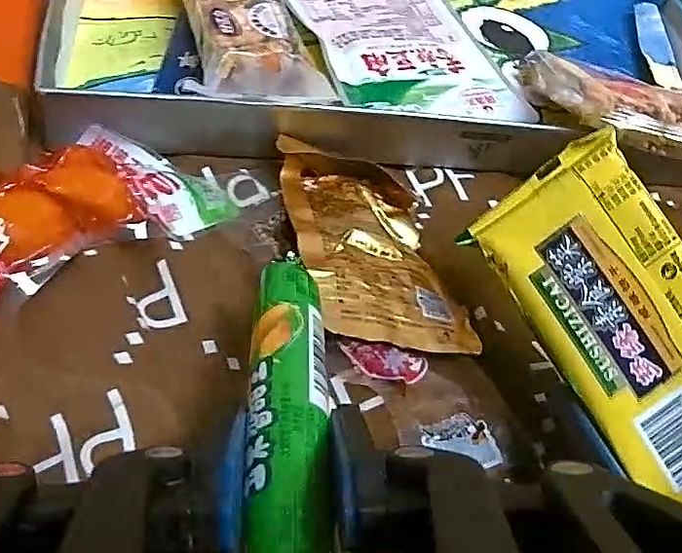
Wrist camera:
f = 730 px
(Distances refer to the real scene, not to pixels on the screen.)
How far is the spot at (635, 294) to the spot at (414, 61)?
They're about 0.193 m apart.

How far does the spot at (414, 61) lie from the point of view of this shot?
0.340 m or so.

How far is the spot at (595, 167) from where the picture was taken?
About 0.199 m from the camera.

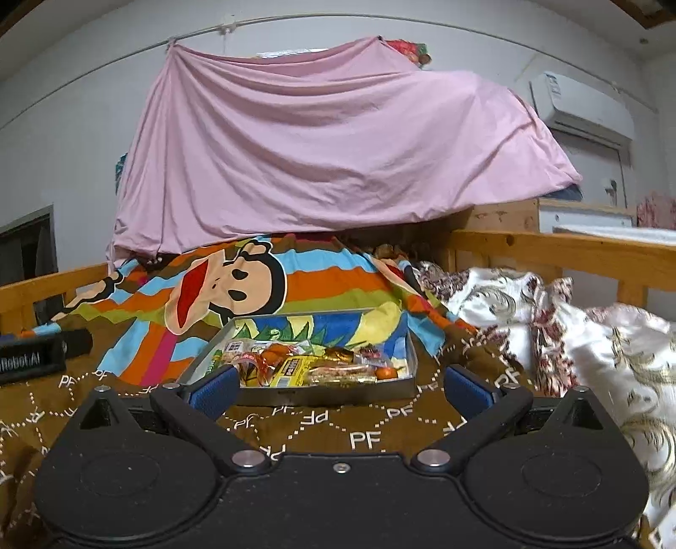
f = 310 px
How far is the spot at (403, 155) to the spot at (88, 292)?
They're about 0.962 m apart.

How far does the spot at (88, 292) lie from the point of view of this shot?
0.665 m or so.

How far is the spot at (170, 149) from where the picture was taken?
About 1.005 m from the camera.

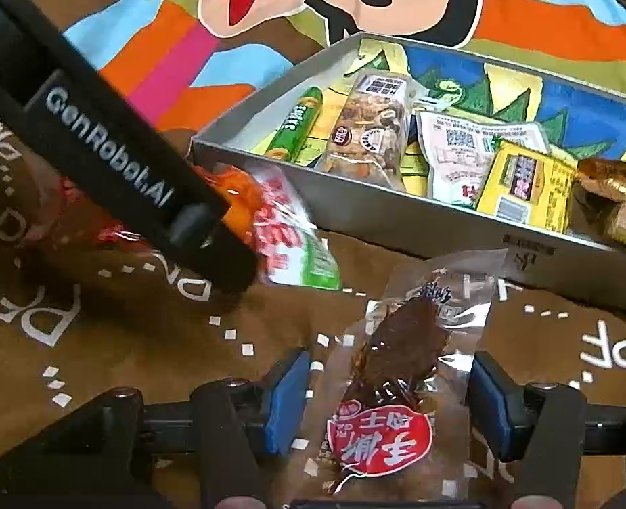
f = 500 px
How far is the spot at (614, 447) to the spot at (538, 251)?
They're about 0.144 m apart.

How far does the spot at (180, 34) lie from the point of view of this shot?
0.409 m or so.

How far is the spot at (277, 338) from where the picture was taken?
About 0.173 m from the camera.

